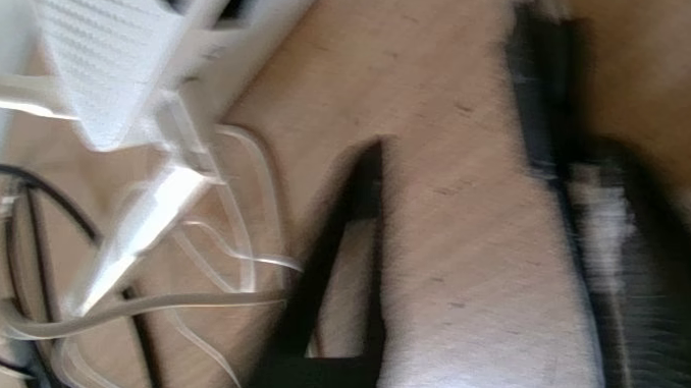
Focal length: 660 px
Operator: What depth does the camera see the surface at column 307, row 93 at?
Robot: Close to 18.5 cm.
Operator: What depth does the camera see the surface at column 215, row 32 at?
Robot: Close to 16.7 cm.
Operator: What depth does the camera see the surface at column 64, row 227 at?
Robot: Close to 35.5 cm.
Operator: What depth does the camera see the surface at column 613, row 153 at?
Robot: Close to 11.5 cm.
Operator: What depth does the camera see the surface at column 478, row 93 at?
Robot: Close to 14.0 cm.
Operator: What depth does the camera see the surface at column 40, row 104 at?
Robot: Close to 24.1 cm.
